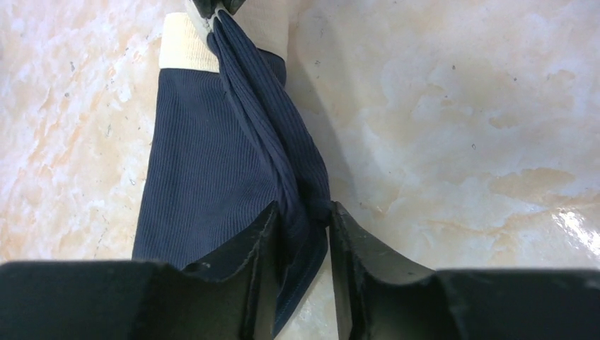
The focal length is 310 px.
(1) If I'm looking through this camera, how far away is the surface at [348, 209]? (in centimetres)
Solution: 16.1 centimetres
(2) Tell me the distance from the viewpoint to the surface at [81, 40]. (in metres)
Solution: 0.265 metres
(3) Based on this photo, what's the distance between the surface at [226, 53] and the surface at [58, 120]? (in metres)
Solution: 0.227 metres
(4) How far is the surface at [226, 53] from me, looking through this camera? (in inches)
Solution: 5.2 inches
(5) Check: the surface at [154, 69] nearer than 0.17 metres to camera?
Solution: No
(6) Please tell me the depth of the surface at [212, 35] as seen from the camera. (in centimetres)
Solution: 13.4 centimetres
